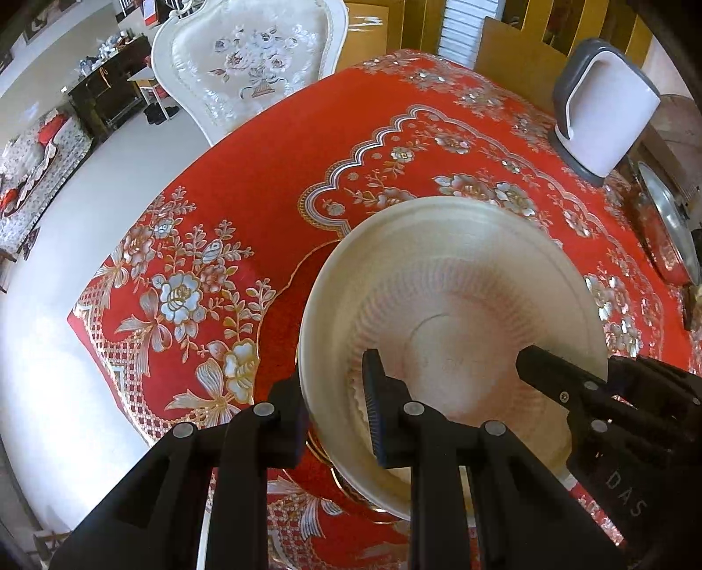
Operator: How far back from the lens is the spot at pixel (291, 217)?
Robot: Estimated at 9.9 in.
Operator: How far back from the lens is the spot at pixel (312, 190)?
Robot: It's about 10.3 in away.
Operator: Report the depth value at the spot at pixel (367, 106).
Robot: That's 12.7 in.
